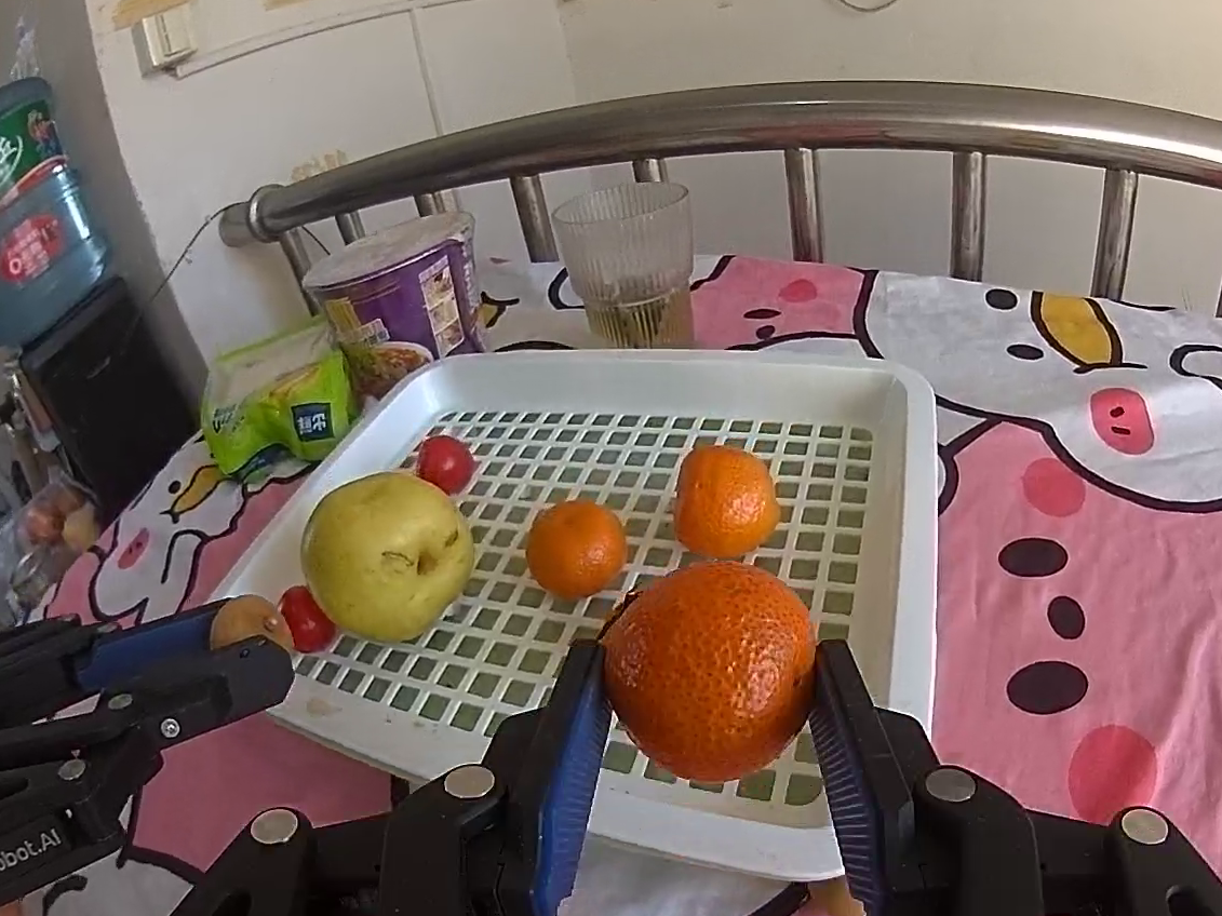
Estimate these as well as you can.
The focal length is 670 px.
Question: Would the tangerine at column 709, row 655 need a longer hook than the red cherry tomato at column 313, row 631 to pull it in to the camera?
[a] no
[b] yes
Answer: a

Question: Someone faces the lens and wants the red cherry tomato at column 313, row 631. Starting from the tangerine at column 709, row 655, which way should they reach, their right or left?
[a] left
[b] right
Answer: b

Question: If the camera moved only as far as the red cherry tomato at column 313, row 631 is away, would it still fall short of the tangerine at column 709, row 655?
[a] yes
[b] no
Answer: b

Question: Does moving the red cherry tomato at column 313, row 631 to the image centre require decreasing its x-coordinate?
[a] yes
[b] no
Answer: b

